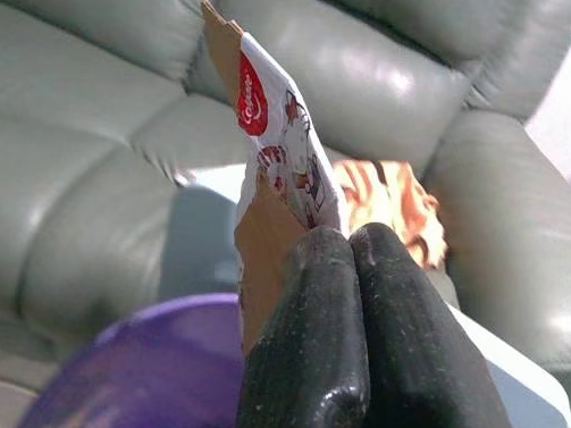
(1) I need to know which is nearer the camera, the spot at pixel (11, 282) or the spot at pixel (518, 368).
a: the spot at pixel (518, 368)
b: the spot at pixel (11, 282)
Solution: a
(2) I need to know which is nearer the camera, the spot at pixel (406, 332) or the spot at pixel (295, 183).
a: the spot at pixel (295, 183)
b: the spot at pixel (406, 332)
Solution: b
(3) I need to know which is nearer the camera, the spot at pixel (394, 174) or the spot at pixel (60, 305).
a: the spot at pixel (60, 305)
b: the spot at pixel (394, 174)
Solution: a
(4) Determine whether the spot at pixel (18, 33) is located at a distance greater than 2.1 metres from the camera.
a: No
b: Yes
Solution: a
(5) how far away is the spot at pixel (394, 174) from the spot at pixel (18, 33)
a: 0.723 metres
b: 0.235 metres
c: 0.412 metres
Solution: a
